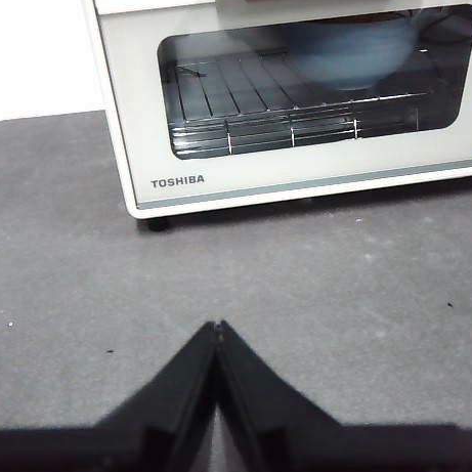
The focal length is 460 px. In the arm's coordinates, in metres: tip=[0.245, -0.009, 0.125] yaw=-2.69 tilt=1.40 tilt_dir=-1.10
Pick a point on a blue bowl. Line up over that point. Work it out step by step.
Blue bowl: pixel (347, 55)
Going straight down, the gripper lands: below the image
Gap right in the image ~ 0.094 m
Gap up in the image ~ 0.257 m
Image right, in the arm's axes = (cos(yaw), sin(yaw)) = (cos(-2.69), sin(-2.69)) = (-0.900, -0.436)
Image up, in the arm's axes = (-sin(yaw), cos(yaw)) = (0.436, -0.900)
Move = gap right * image right + gap up * image up = 0.094 * (-0.900, -0.436) + 0.257 * (0.436, -0.900) = (0.027, -0.272) m
Target = tip + move = (0.245, -0.009) + (0.027, -0.272) = (0.272, -0.281) m
Distance to move = sqrt(0.027**2 + (-0.272)**2) = 0.273 m
Already lined up (within 0.02 m)? 0.273 >= 0.02, so no
